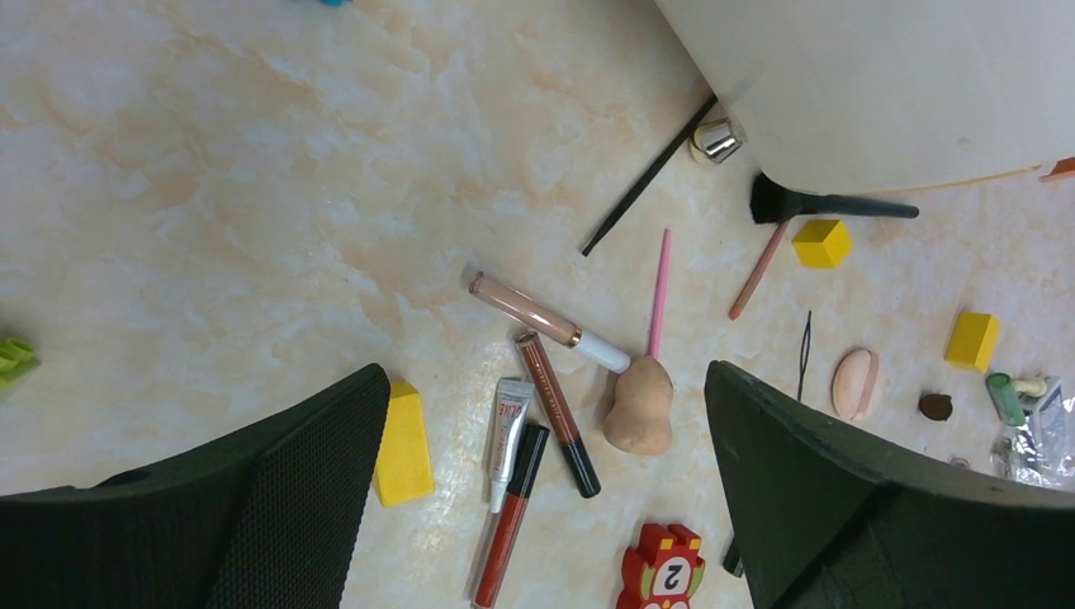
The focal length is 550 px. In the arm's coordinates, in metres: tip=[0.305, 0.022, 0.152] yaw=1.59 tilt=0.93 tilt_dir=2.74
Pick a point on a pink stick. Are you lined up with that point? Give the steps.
Pink stick: at (666, 244)
Where the gripper would land, going straight down: (413, 331)
Error right in the image ≈ 0.156 m
Error up in the image ≈ 0.046 m
Image right, in the arm's axes = (cos(yaw), sin(yaw)) = (cos(1.59), sin(1.59)) = (-0.019, 1.000)
Image up, in the arm's axes = (-sin(yaw), cos(yaw)) = (-1.000, -0.019)
Move = error right * image right + error up * image up = 0.156 * (-0.019, 1.000) + 0.046 * (-1.000, -0.019) = (-0.049, 0.155) m
Target = tip + move = (0.305, 0.022) + (-0.049, 0.155) = (0.256, 0.177) m
Distance to move = sqrt((-0.049)^2 + 0.155^2) = 0.163 m
Lined up (within 0.02 m)? 0.163 >= 0.02, so no
